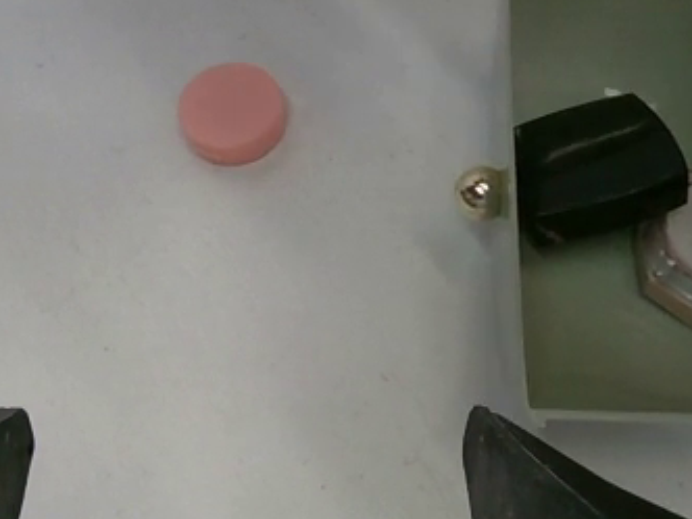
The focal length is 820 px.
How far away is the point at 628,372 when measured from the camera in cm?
36.5

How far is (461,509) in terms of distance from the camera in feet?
1.121

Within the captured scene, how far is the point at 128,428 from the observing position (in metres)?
0.364

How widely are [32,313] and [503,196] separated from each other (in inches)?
9.09

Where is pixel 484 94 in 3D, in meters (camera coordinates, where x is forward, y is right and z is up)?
(0.444, 0.071, 0.085)

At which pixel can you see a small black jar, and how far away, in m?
(599, 163), 0.347 m

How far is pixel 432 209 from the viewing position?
0.412 meters

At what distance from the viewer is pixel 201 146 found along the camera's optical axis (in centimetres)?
42.1

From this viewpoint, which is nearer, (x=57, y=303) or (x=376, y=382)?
(x=376, y=382)

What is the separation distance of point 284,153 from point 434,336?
0.128 m

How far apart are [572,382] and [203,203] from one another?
199 millimetres

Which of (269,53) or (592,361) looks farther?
(269,53)

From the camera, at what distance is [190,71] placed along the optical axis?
46.1 cm

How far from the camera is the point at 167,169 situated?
43.0cm

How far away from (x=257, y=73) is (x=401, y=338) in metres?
0.162

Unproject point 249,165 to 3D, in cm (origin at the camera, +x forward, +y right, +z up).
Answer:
(42.9, -5.1, 4.8)

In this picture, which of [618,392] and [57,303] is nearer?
[618,392]

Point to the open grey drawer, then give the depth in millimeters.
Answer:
(592, 330), 375 millimeters

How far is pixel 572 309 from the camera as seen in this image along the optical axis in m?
0.380
